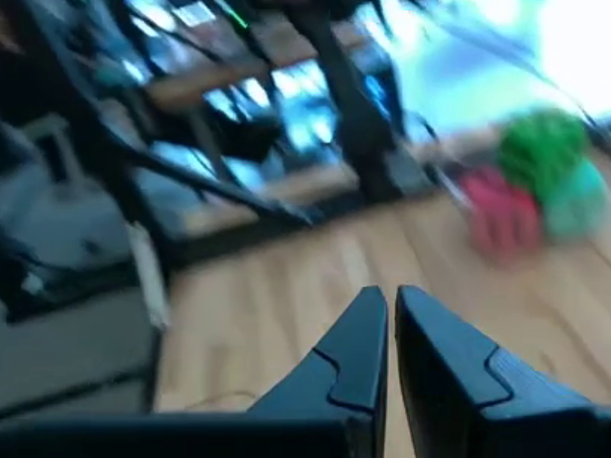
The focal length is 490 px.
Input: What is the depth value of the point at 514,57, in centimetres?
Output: 333.8 centimetres.
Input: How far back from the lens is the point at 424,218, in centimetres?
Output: 75.6 centimetres.
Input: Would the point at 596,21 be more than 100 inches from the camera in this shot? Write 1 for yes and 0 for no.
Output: 1
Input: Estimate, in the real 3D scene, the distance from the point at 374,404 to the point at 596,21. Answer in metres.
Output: 4.305 metres.
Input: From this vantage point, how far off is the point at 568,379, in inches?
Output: 18.6 inches.
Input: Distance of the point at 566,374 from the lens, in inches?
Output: 18.8 inches.
